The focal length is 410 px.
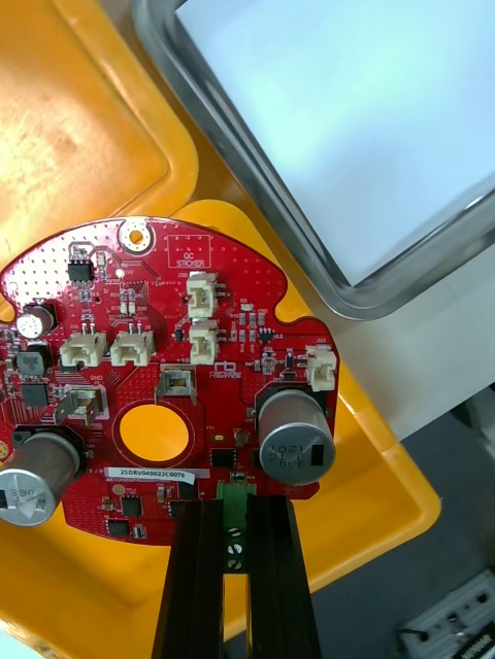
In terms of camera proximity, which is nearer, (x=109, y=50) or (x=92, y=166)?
(x=109, y=50)

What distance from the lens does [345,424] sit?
354 mm

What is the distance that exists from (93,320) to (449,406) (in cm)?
35.2

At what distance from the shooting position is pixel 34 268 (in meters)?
0.094

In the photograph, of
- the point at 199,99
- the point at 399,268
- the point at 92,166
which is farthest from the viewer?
the point at 399,268

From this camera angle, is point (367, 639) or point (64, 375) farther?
point (367, 639)

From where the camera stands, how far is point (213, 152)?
26.1 centimetres

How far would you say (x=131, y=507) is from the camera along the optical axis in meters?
0.114

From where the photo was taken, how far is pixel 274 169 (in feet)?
0.893

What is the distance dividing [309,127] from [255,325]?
0.705 feet

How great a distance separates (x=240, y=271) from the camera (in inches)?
3.71

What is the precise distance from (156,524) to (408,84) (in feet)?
0.952

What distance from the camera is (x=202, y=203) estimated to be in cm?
21.6

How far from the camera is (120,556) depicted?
387 mm

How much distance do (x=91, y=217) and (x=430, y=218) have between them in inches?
9.49

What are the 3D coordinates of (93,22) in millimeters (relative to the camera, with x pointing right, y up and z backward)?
(-66, 136, -182)

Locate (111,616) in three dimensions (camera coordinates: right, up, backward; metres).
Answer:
(-0.122, -0.288, -0.388)

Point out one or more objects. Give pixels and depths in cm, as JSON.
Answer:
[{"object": "round red circuit board", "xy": [249, 299], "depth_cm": 9.6}]
